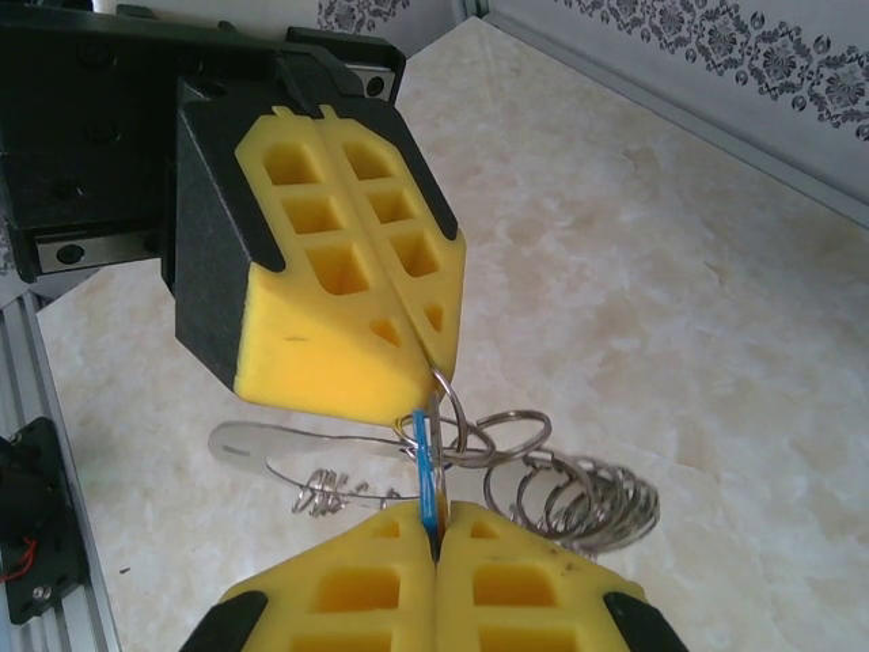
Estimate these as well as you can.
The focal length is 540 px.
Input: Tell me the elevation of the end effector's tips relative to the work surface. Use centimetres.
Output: 32.8 cm.
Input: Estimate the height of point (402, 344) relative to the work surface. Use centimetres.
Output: 34.2 cm.
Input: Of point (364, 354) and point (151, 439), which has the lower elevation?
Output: Point (151, 439).
